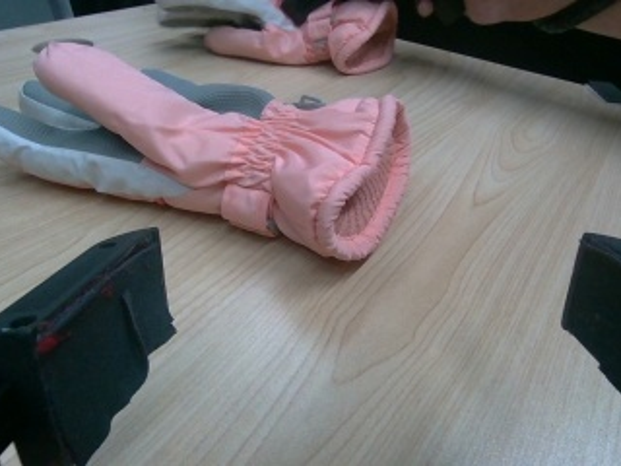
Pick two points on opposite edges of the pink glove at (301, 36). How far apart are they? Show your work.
Actual size: about 16.6 cm
Opposite edges: (206, 36), (394, 36)
Apparent size = 394 - 206 = 188 px
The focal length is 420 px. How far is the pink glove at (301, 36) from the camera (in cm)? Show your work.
Distance = focal length * actual size / apparent size = 420 * 16.6 / 188 = 37.1 cm
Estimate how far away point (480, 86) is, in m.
0.356
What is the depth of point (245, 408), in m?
0.131
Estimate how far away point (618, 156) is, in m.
0.270
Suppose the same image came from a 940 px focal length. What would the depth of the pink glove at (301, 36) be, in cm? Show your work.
Distance = focal length * actual size / apparent size = 940 * 16.6 / 188 = 83.0 cm
